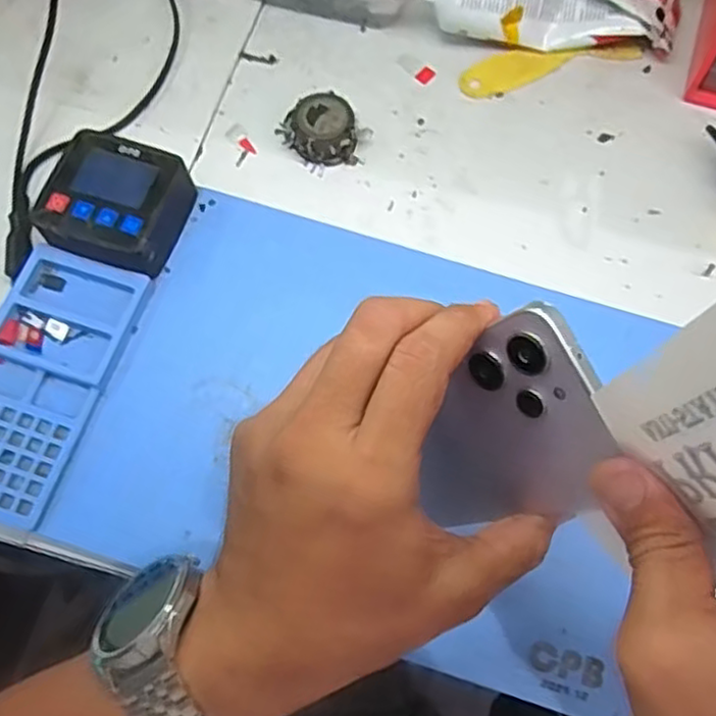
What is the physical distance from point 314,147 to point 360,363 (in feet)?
0.813

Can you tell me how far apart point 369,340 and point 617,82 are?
0.349m

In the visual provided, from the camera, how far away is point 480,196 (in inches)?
17.13

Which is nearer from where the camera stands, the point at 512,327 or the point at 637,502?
the point at 637,502

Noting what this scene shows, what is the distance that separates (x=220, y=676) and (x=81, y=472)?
0.603 ft

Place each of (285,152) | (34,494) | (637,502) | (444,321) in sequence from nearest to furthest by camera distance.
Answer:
(637,502) < (444,321) < (34,494) < (285,152)

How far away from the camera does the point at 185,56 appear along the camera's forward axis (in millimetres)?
479

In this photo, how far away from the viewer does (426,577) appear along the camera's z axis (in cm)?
22.5

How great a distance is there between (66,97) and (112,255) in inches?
5.68

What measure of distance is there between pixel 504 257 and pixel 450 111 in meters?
0.111

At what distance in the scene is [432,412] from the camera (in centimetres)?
21.8

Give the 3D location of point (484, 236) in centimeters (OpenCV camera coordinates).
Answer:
(7.9, -7.5, 42.6)

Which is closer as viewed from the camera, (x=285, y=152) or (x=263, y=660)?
(x=263, y=660)

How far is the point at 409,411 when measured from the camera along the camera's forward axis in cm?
21.4

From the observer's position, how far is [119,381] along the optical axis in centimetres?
39.1

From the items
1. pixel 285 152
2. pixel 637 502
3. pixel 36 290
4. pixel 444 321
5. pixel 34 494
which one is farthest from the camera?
pixel 285 152

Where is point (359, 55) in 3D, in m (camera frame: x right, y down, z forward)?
(0.002, -0.205, 0.478)

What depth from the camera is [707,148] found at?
43.1cm

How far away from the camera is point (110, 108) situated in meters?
0.464

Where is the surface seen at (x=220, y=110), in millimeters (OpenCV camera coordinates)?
(-89, -161, 464)

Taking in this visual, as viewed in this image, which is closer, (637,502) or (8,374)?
(637,502)

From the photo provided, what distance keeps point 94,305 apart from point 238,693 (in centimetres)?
25.1

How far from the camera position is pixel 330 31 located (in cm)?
48.6
